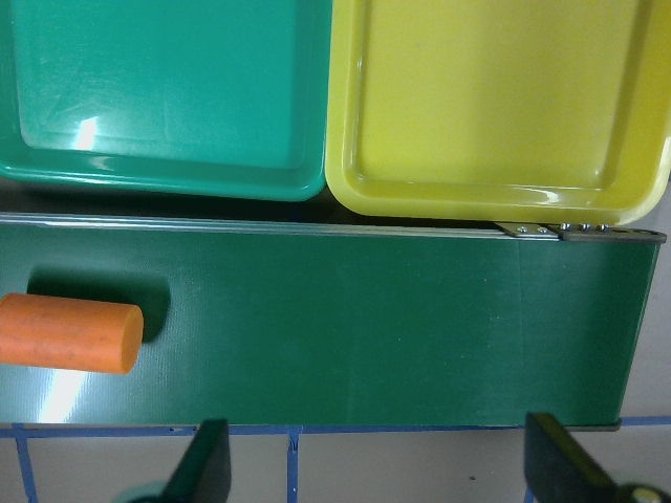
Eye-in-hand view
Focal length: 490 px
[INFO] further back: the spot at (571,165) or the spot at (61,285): The spot at (571,165)
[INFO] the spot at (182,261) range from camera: 32.3 centimetres
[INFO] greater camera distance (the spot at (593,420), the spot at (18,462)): The spot at (18,462)
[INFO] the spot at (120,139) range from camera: 36.4 centimetres
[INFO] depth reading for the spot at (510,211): 36.9 centimetres
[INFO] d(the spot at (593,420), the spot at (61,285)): 40.1 centimetres
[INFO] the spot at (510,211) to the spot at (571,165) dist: 7.2 centimetres
